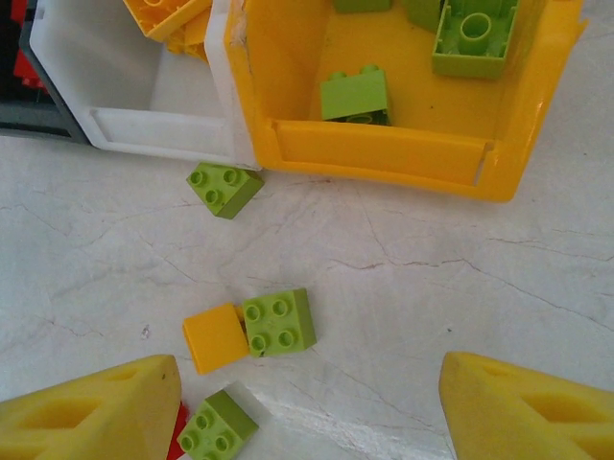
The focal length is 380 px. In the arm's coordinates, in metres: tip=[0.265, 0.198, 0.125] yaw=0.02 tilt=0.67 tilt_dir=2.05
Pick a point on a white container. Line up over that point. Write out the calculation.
White container: pixel (144, 125)
Going straight down, the gripper lands at: (379, 323)
Gap right in the picture ≈ -0.120 m
Gap up in the picture ≈ 0.110 m
Picture right, in the arm's axes = (cos(yaw), sin(yaw)) = (cos(0.02), sin(0.02)) = (1.000, 0.020)
Picture up, in the arm's axes = (-sin(yaw), cos(yaw)) = (-0.020, 1.000)
Move = gap right × picture right + gap up × picture up = -0.120 × (1.000, 0.020) + 0.110 × (-0.020, 1.000) = (-0.122, 0.108) m
Target = tip + move = (0.265, 0.198) + (-0.122, 0.108) = (0.143, 0.306) m
Length of the move = √((-0.122)² + 0.108²) = 0.163 m
Lined up before the move (within 0.02 m)? 0.163 ≥ 0.02, so no
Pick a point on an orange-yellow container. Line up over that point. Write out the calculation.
Orange-yellow container: pixel (384, 153)
Going straight down, the gripper lands at: (379, 323)
Gap right in the picture ≈ 0.012 m
Gap up in the picture ≈ 0.078 m
Picture right, in the arm's axes = (cos(yaw), sin(yaw)) = (cos(0.02), sin(0.02)) = (1.000, 0.020)
Picture up, in the arm's axes = (-sin(yaw), cos(yaw)) = (-0.020, 1.000)
Move = gap right × picture right + gap up × picture up = 0.012 × (1.000, 0.020) + 0.078 × (-0.020, 1.000) = (0.010, 0.078) m
Target = tip + move = (0.265, 0.198) + (0.010, 0.078) = (0.275, 0.276) m
Length of the move = √(0.010² + 0.078²) = 0.079 m
Lined up before the move (within 0.02 m)? 0.079 ≥ 0.02, so no
